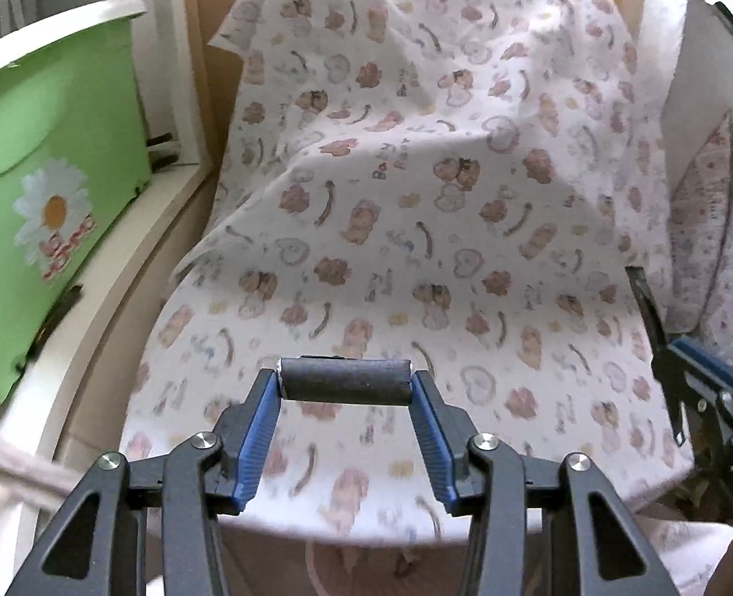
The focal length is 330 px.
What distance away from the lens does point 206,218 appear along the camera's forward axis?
18.19 inches

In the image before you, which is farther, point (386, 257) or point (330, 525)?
point (386, 257)

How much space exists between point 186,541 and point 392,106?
0.342 m

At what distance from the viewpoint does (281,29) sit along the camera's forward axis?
0.283 m

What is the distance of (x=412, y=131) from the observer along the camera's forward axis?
0.250 m

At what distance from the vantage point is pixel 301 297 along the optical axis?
304mm

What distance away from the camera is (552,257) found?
0.294 meters

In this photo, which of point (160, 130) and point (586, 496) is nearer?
point (586, 496)

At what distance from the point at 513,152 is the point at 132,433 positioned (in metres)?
0.376

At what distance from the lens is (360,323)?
290mm

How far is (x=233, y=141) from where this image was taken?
1.247 ft

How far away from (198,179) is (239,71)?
0.187 metres

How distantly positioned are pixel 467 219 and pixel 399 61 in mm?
171

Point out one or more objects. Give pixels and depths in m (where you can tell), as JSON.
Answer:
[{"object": "daisy logo", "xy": [55, 212]}, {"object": "white bear-print cloth", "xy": [424, 203], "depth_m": 0.262}]

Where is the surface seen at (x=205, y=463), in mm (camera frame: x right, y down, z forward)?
(-38, 40, 65)

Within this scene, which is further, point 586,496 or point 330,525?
point 330,525

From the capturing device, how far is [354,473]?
0.209m

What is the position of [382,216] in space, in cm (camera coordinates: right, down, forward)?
(1.4, -6.8, 27.1)
